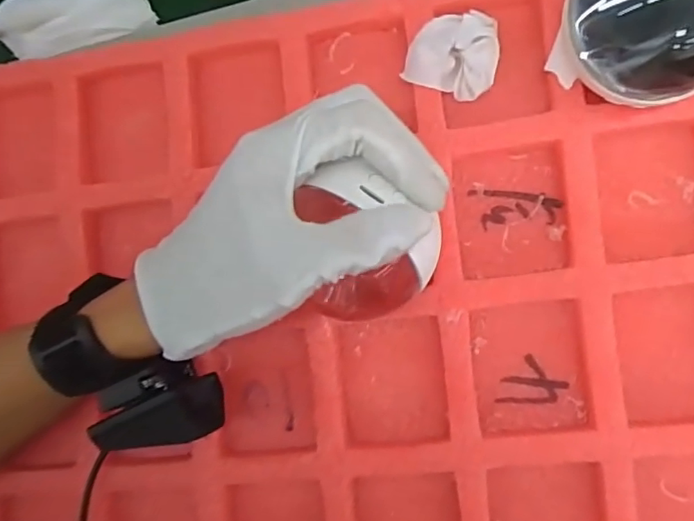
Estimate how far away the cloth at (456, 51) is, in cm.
28.4
